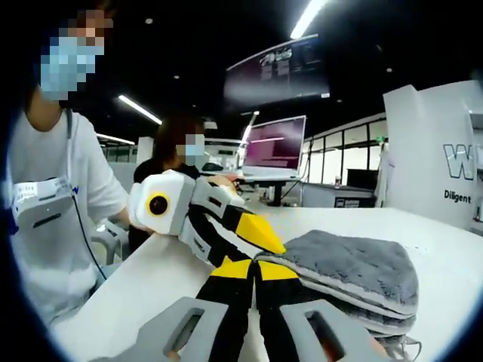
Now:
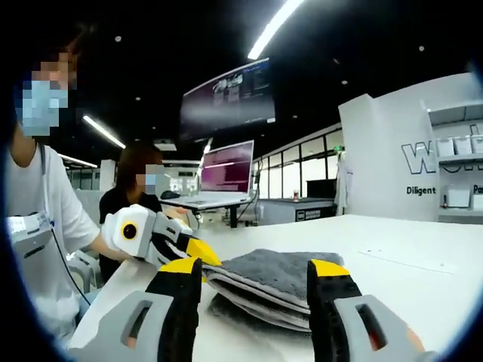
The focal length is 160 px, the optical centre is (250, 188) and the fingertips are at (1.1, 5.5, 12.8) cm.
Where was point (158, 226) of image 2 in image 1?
[197, 196]
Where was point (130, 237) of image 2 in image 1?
[159, 213]
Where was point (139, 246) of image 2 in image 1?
[171, 223]
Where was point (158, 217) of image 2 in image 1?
[198, 185]
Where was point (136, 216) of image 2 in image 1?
[169, 184]
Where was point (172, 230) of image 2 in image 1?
[217, 201]
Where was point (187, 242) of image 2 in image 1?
[238, 218]
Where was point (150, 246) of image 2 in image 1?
[186, 222]
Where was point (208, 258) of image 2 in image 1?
[268, 242]
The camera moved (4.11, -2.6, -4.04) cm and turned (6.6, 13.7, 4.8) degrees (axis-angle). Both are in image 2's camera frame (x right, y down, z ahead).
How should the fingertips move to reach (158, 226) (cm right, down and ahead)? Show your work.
Match in image 1: (197, 196)
Lens distortion: too large to triangulate
Depth by eye ≈ 21.5 cm
Right of the camera ≈ -14.5 cm
Down from the camera ≈ 5.9 cm
From the fingertips = (right, down, depth) - fingertips = (-14.5, 5.9, 21.5) - (1.1, 5.5, 12.8) = (-15.6, 0.4, 8.7) cm
Would closing now pinch that exact spot? no
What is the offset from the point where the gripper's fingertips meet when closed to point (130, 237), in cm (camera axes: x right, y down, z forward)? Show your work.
Match in image 1: (159, 213)
Lens distortion: too large to triangulate
Depth by eye ≈ 17.5 cm
Right of the camera ≈ -17.3 cm
Down from the camera ≈ 7.1 cm
From the fingertips = (right, down, depth) - fingertips = (-17.3, 7.1, 17.5) - (1.1, 5.5, 12.8) = (-18.4, 1.6, 4.7) cm
Would closing now pinch that exact spot? no
